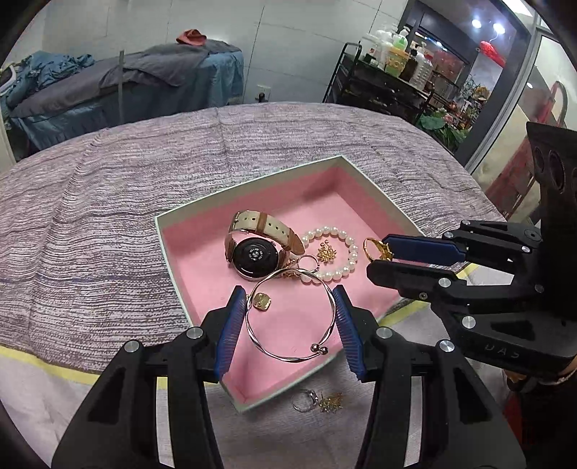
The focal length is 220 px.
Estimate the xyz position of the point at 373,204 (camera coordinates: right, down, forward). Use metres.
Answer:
(0.089, -0.030, 0.218)

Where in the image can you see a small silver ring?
[305,400]

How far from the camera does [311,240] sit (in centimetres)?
21.6

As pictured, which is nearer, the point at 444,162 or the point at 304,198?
the point at 304,198

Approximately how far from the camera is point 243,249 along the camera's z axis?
190mm

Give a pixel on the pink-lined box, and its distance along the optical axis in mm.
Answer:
[250,403], 94 mm

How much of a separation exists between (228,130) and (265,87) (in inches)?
43.40

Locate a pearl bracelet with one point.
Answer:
(333, 256)

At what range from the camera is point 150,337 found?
134 millimetres

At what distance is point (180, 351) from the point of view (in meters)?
0.064

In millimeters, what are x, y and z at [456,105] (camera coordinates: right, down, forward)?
(3456, -2613, 2972)

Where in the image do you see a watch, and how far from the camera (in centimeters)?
(256,247), 19.3 centimeters

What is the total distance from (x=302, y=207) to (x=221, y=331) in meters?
0.179

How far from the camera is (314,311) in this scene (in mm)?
176

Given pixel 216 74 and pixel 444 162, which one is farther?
pixel 216 74

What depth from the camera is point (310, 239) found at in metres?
0.213

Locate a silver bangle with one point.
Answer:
(290,318)

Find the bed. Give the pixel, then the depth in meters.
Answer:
(108,216), 0.180 meters

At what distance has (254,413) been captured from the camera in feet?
0.388

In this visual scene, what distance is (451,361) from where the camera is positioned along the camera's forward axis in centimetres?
5.1

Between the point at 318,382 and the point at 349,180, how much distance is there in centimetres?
20.0

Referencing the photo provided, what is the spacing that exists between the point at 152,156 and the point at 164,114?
0.543m

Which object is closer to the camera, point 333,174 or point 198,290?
point 198,290
